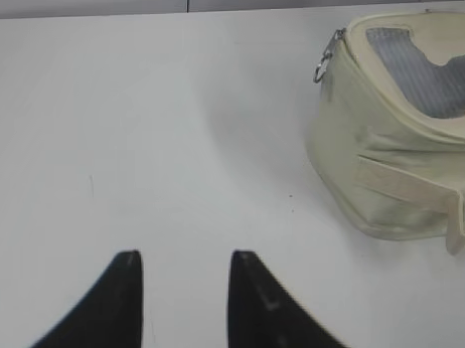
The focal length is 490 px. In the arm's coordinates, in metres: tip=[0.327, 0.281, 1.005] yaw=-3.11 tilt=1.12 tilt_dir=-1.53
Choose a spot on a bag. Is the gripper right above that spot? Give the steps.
Bag: at (401, 146)
Going straight down, the gripper lands: below the picture
Offset right in the picture ≈ 0.164 m
Offset up in the picture ≈ 0.203 m
Picture right, in the arm's axes = (cos(yaw), sin(yaw)) = (cos(-3.11), sin(-3.11)) = (-1.000, -0.032)
Picture up, in the arm's axes = (-sin(yaw), cos(yaw)) = (0.032, -1.000)
Move = offset right × picture right + offset up × picture up = 0.164 × (-1.000, -0.032) + 0.203 × (0.032, -1.000) = (-0.158, -0.208) m
Goal = tip + move = (0.327, 0.281) + (-0.158, -0.208) = (0.169, 0.073) m
Distance to move = √((-0.158)² + (-0.208)²) = 0.261 m
Lined up (within 0.02 m)? 0.261 ≥ 0.02, so no
